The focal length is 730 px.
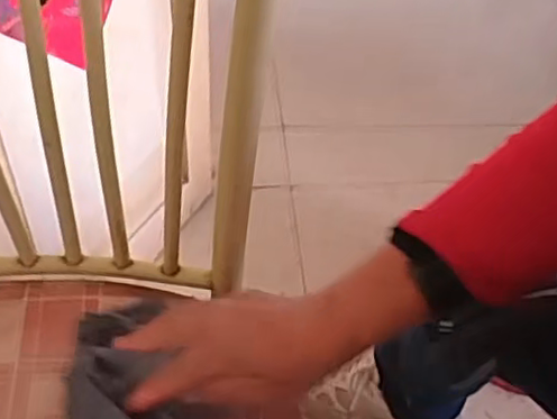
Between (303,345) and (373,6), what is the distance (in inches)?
66.64

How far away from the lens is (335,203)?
1272mm

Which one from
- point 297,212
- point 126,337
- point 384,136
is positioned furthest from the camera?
point 384,136

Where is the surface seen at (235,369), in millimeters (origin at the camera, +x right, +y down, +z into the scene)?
(-26, 98, 444)

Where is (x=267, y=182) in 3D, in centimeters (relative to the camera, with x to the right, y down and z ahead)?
(-1.8, -4.7, 128.5)

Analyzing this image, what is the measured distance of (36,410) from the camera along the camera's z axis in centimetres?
47.6

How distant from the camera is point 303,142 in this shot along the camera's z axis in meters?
1.37

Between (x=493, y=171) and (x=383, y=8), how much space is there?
1.67 metres

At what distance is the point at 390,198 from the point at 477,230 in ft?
2.79

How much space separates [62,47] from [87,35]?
35.3 centimetres

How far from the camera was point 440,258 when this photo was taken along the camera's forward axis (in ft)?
1.45

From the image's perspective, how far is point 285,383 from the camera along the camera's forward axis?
0.45 meters

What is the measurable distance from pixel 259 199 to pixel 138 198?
277 millimetres

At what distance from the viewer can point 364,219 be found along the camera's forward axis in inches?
48.67

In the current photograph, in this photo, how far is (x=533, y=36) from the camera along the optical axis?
5.940ft

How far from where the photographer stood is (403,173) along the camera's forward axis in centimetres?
131.9

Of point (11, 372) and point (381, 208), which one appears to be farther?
point (381, 208)

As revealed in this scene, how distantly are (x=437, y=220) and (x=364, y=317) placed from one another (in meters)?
0.07

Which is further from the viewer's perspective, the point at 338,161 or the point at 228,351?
the point at 338,161

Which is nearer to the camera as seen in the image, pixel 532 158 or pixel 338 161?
pixel 532 158

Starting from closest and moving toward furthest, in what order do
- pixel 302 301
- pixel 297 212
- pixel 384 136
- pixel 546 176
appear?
pixel 546 176, pixel 302 301, pixel 297 212, pixel 384 136

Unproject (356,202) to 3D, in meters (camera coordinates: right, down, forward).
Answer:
(0.136, -0.012, 1.274)

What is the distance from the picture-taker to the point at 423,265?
0.44 m
